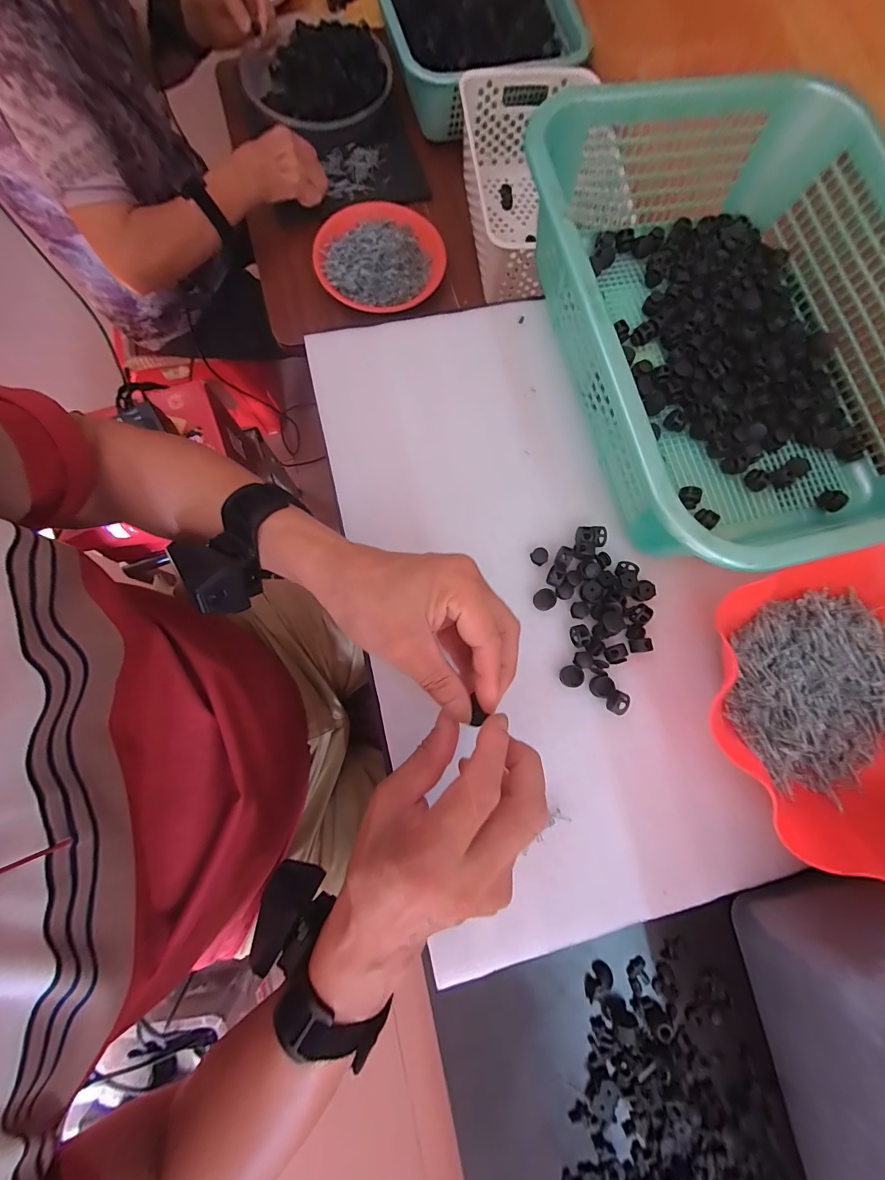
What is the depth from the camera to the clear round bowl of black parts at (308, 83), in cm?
67.3
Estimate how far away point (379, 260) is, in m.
0.605
